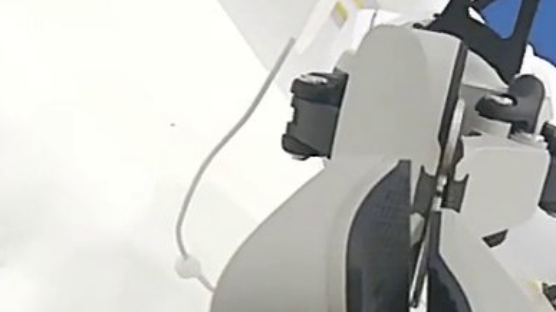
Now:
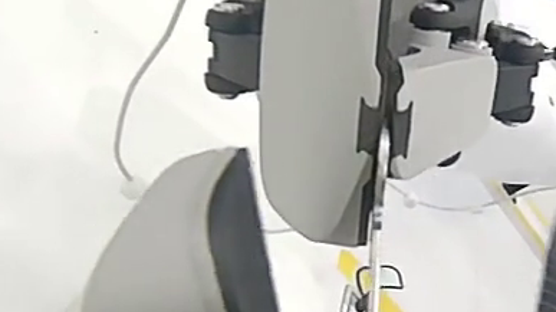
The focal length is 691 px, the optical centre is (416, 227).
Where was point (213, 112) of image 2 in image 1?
[268, 202]
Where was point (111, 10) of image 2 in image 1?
[183, 107]
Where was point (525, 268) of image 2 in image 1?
out of view
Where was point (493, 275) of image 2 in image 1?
out of view
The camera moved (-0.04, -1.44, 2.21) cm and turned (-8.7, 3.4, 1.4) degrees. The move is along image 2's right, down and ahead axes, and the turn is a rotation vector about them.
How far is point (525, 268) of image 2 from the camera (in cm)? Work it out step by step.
Match in image 1: out of view, so can't triangulate
Depth by eye ≈ 358.5 cm
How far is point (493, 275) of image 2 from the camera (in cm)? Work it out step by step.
Match in image 1: out of view, so can't triangulate
Depth by eye ≈ 311.9 cm
